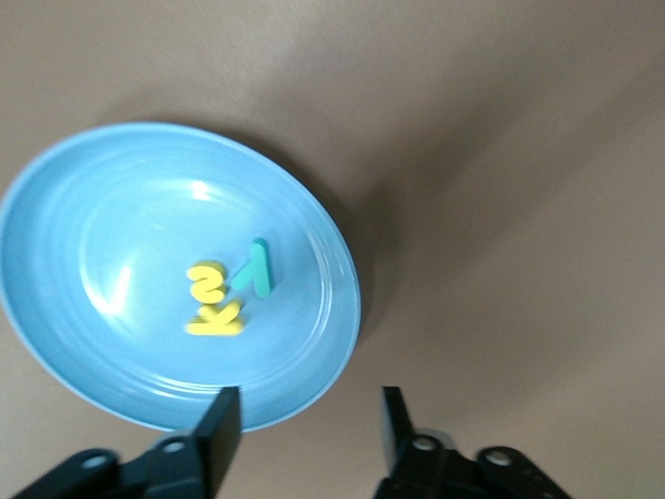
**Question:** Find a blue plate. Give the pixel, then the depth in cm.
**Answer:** (105, 187), 20.8 cm

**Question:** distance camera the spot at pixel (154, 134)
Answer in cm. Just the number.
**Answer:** 18.6

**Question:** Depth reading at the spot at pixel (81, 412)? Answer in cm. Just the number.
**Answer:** 28.8

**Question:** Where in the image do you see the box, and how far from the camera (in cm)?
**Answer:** no box in this image

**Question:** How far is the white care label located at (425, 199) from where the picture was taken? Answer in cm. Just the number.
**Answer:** not visible

